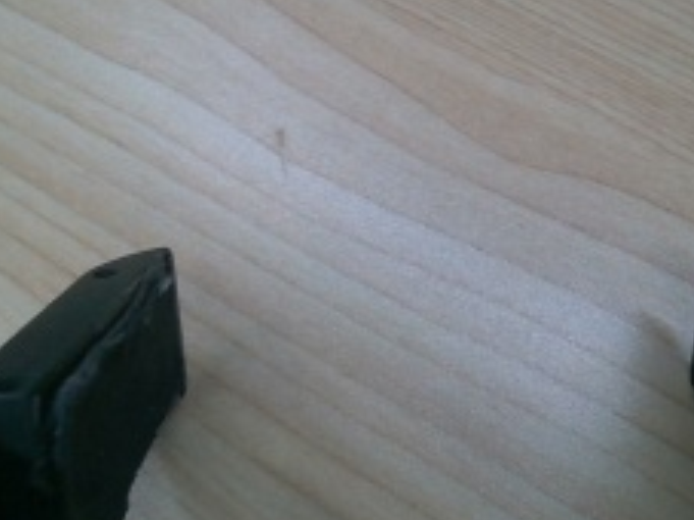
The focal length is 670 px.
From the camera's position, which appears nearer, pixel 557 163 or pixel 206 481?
pixel 206 481

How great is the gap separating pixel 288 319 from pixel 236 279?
1.2cm

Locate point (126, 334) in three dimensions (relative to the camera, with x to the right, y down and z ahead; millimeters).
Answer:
(-23, 8, 72)

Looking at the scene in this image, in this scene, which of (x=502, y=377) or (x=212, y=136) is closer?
(x=502, y=377)

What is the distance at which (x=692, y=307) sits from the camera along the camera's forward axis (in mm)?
108

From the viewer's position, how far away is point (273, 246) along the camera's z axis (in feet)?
0.378

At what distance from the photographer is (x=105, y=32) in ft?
0.451

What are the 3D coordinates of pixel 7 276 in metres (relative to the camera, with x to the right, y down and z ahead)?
(-0.057, 0.003, 0.115)

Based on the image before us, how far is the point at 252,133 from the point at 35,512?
0.080 m

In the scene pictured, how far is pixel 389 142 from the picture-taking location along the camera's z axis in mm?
123

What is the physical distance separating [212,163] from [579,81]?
73mm

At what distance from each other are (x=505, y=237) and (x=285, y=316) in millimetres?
40

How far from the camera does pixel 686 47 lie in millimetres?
130

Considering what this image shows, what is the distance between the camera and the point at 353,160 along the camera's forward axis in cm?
12.2

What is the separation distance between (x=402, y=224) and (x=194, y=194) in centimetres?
3.8

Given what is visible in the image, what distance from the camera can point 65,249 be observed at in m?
0.117

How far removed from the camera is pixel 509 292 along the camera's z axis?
0.360 feet

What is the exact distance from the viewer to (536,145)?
122 millimetres

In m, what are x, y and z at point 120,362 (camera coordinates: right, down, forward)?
(-0.023, 0.011, 0.071)
